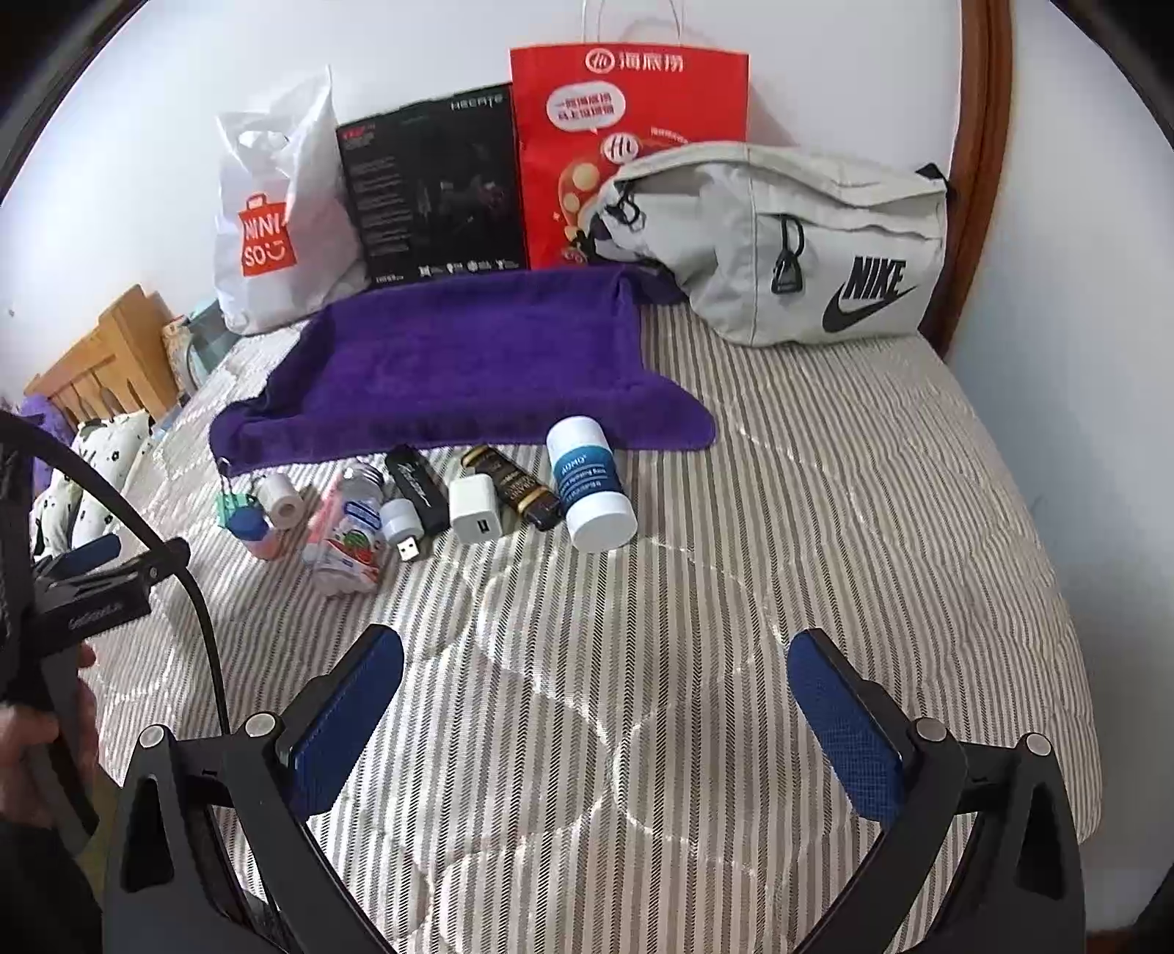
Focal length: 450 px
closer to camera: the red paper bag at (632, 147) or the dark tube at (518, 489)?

dark tube

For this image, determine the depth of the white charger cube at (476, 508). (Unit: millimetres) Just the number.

237

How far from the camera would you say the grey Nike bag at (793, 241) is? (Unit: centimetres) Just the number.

28.8

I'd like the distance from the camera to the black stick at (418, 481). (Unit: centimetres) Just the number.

27.1

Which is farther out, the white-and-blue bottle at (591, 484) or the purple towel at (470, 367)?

purple towel

